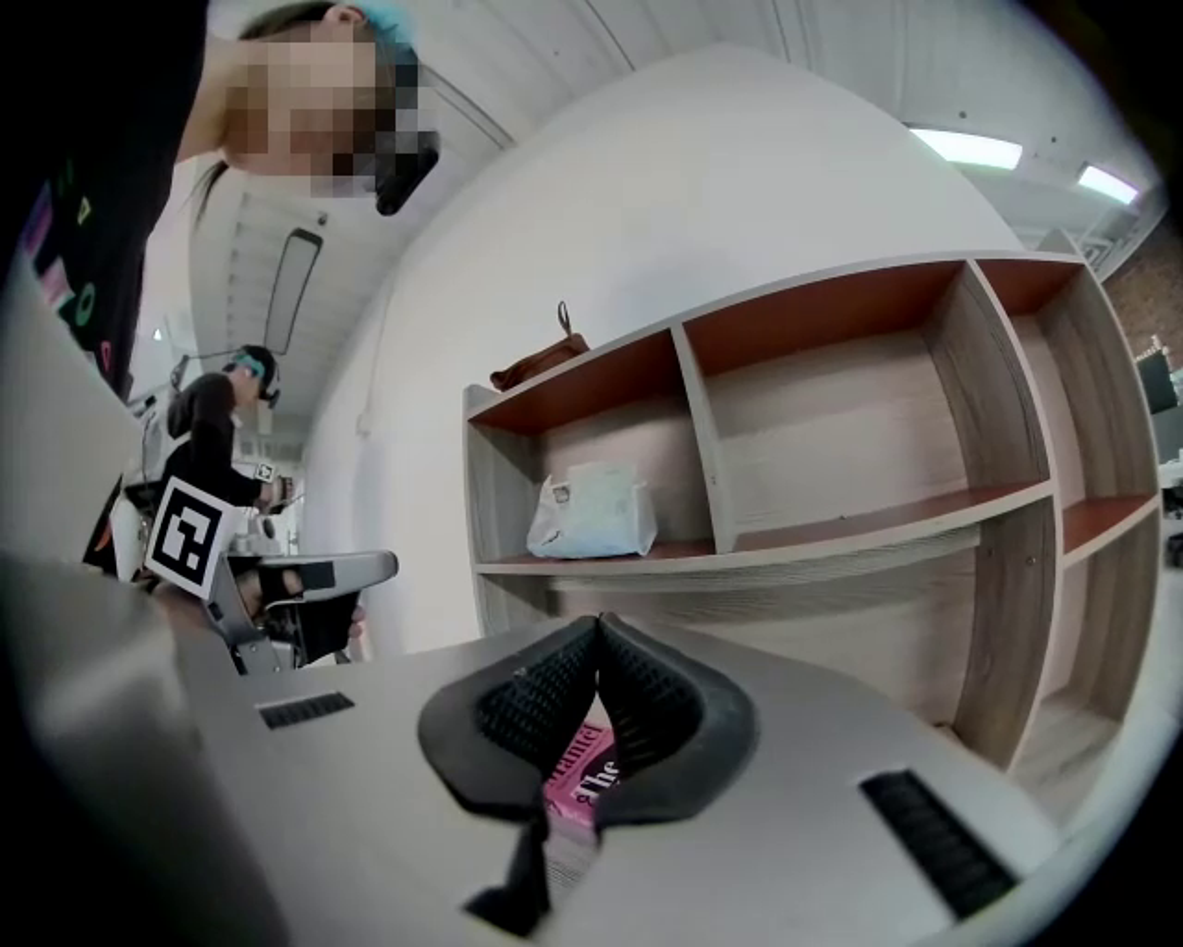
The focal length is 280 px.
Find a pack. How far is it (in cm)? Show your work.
Position in the image: (588, 513)
Opposite edges: (592, 463), (592, 557)
Apparent size = 557 - 463 = 94 px
Real size ~ 9.7 cm
Distance from the camera = focal length * real size / apparent size = 280 * 9.7 / 94 = 28.9 cm
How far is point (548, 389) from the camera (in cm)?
33.1
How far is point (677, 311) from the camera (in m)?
0.371
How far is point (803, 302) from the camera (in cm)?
19.8
